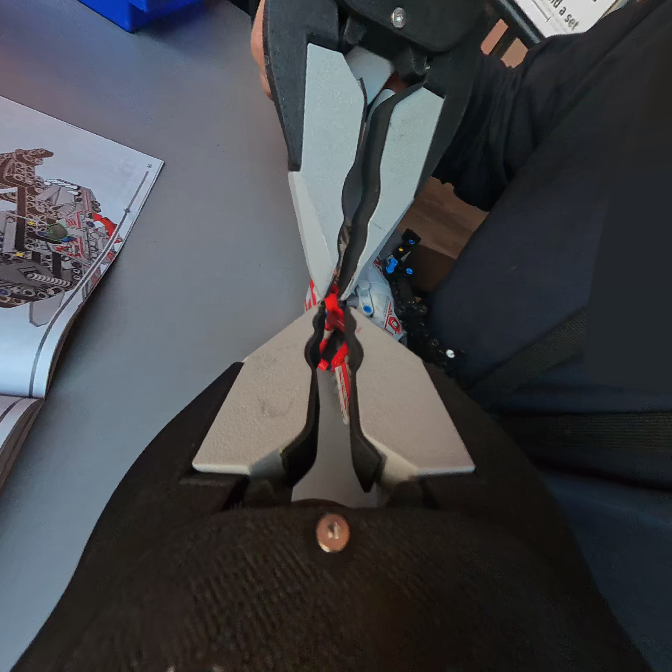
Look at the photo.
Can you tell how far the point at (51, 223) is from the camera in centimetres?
16.4
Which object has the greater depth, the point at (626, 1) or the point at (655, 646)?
point at (626, 1)
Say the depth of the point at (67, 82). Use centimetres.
21.4
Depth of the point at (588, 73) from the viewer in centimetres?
20.7
